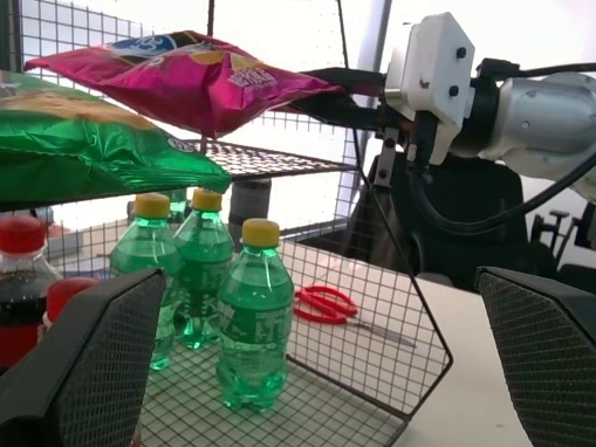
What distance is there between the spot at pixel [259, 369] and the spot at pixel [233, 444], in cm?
5.8 centimetres
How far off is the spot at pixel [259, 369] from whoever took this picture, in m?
0.359 metres
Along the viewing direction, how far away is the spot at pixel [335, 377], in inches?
17.3 inches
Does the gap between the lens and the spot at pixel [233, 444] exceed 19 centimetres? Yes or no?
Yes
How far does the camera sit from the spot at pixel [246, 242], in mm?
350 millimetres
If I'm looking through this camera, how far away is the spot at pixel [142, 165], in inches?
7.0 inches
